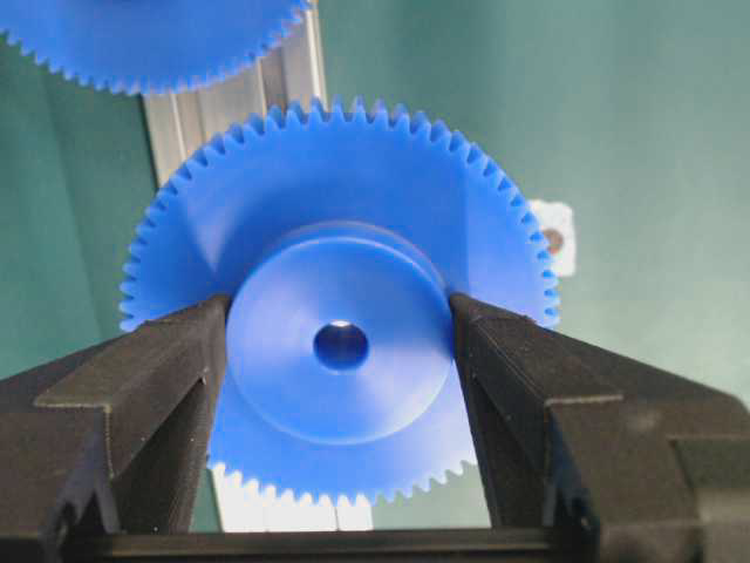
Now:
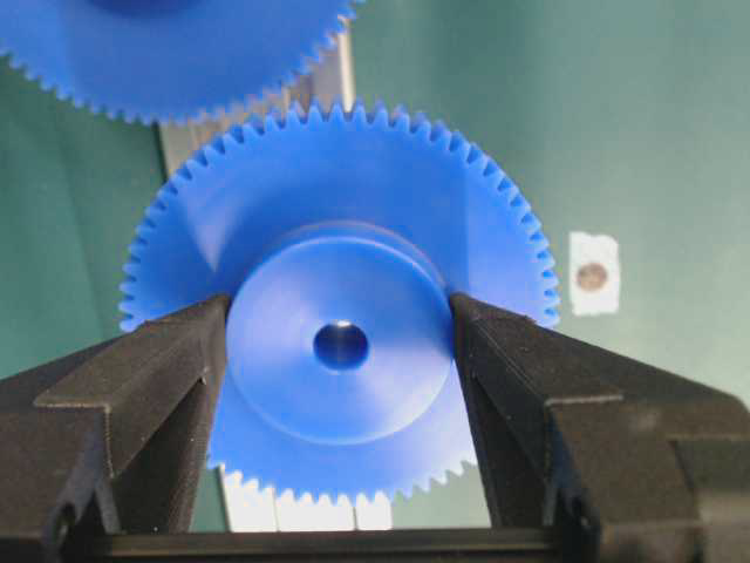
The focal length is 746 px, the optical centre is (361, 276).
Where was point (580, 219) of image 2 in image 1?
[538, 188]
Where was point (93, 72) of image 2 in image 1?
[82, 47]
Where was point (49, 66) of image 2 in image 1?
[42, 42]
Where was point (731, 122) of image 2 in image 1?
[674, 96]
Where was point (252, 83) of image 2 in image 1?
[226, 56]
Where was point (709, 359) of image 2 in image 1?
[661, 320]
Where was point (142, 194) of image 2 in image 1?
[129, 167]
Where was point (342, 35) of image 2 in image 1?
[309, 14]
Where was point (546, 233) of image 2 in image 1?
hidden
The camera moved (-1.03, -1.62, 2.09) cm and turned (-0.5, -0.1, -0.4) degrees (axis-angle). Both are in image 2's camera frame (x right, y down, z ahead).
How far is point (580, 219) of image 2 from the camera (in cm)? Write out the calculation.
In image 1: (538, 188)
Lens distortion: small
Without the rotation = (538, 188) rotated by (0.5, 0.1, 0.4) degrees = (540, 183)
Disparity in x = 540 − 580 = -40 px
Pixels from centre = 540 − 361 = 179 px
Depth = (focal length × move right − pixels from centre × move ahead) ÷ disparity = (746 × (-1.03) − 179 × 2.09) ÷ (-40) = (-768.38 − 374.11) ÷ (-40) = -1142.49 ÷ (-40) = 28.6 cm
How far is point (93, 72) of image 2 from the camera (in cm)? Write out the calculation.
In image 1: (82, 47)
Lens distortion: small
Without the rotation = (82, 47) rotated by (0.5, 0.1, 0.4) degrees = (84, 38)
Disparity in y = 38 − 72 = -34 px
Pixels from centre = 38 − 276 = -238 px
Depth = (focal length × move down − pixels from centre × move ahead) ÷ disparity = (746 × (-1.62) − (-238) × 2.09) ÷ (-34) = (-1208.52 − (-497.42)) ÷ (-34) = -711.1 ÷ (-34) = 20.9 cm
